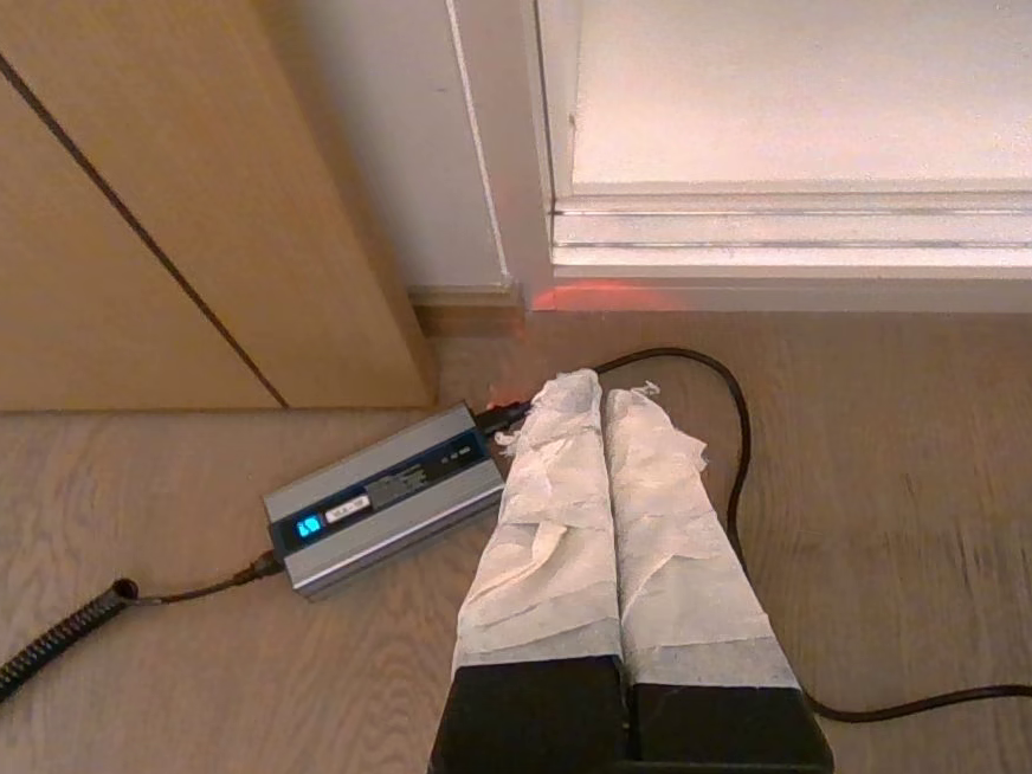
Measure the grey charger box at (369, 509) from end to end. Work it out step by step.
Actual size ≈ 22.3 cm
Edge pixels: (278, 553), (488, 453)
Size in the image = sqrt((488 - 278)^2 + (553 - 453)^2) = 233 px
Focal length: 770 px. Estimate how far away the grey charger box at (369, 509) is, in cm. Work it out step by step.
Distance = focal length * actual size / size in the image = 770 * 22.3 / 233 = 73.7 cm
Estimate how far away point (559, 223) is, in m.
0.842
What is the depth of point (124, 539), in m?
0.824
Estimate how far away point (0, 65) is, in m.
0.443
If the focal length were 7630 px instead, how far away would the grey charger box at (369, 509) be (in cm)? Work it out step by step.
Distance = focal length * actual size / size in the image = 7630 * 22.3 / 233 = 730.3 cm
